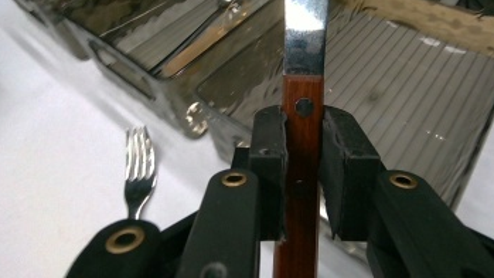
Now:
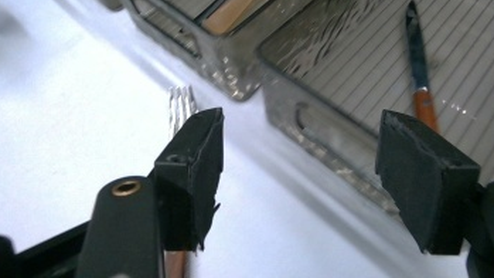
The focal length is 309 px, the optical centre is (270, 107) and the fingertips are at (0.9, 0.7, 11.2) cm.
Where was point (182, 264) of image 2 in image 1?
out of view
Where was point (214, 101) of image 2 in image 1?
[170, 139]
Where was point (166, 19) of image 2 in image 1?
[126, 66]
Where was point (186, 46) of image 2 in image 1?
[142, 89]
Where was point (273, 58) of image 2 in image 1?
[213, 97]
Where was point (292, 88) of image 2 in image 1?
[226, 123]
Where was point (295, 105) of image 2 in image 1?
[231, 139]
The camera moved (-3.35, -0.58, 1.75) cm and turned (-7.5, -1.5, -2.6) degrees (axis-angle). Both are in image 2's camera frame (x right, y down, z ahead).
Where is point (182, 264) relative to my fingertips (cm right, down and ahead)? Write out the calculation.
Match in image 1: out of view, so can't triangulate
Estimated depth ≈ 18.4 cm
Right of the camera = (x - centre x) · depth / focal length = (182 - 270) · 18.4 / 309 = -5.2 cm
Down from the camera = (y - centre y) · depth / focal length = (264 - 107) · 18.4 / 309 = 9.3 cm
Offset = (right, down, depth) - fingertips = (-5.2, 9.3, 18.4) - (0.9, 0.7, 11.2) = (-6.1, 8.6, 7.2) cm
Between the fingers? no
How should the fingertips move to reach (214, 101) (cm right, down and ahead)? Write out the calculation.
Match in image 1: (170, 139)
Lens distortion: small
Without the rotation = (170, 139) rotated by (7.5, 1.5, 2.6) degrees = (179, 94)
Shift in x = 179 - 214 = -35 px
Pixels from centre = 179 - 270 = -91 px
Depth = (focal length · move right - pixels from centre · move ahead) / shift = (309 · (-3.35) - (-91) · 1.75) / (-35) = (-1035.15 - (-159.25)) / (-35) = -875.9 / (-35) = 25.0 cm
Right of the camera = (x - centre x) · depth / focal length = (214 - 270) · 25.0 / 309 = -4.5 cm
Down from the camera = (y - centre y) · depth / focal length = (101 - 107) · 25.0 / 309 = -0.5 cm
Offset = (right, down, depth) - fingertips = (-4.5, -0.5, 25.0) - (0.9, 0.7, 11.2) = (-5.4, -1.2, 13.8) cm
Between the fingers? no
